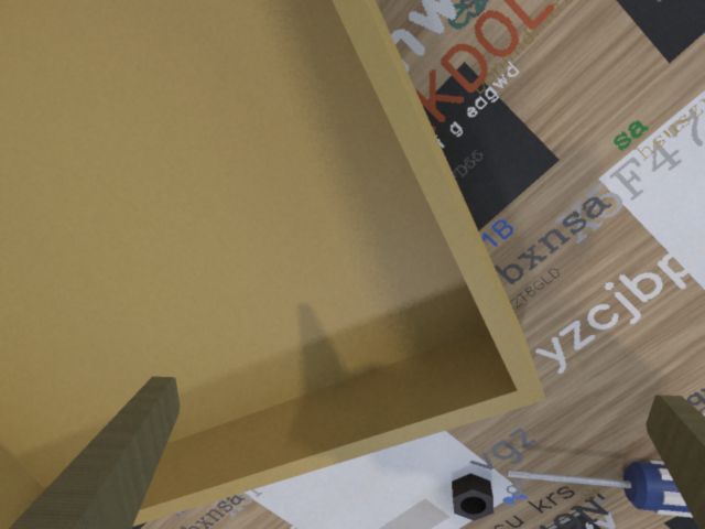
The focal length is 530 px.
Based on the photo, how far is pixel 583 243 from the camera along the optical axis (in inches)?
8.06

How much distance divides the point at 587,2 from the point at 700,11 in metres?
0.035

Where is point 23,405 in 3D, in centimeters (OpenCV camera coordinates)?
(-16.5, 7.0, 26.7)

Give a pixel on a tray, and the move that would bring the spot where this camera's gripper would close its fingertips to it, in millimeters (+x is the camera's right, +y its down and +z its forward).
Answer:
[232,245], offset (-61, -37, 103)

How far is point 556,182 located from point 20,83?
0.652ft

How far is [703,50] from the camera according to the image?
172 millimetres

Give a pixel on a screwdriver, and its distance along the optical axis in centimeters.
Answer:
(637,483), 23.7 centimeters

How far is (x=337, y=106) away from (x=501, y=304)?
0.088 metres

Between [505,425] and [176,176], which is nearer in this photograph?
[176,176]

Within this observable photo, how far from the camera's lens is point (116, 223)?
216mm

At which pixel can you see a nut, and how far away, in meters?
(473, 505), 0.267 meters

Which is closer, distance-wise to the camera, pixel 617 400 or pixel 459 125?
pixel 459 125

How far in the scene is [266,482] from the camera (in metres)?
0.217

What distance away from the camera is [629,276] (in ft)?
0.686

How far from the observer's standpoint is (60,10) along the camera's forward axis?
0.181 meters

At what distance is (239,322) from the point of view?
0.232 m

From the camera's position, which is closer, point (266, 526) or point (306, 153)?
point (306, 153)

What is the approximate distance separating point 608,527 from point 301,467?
17.1cm

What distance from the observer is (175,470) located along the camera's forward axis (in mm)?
246

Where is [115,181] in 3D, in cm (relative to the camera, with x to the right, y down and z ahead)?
(-9.3, -3.2, 20.8)
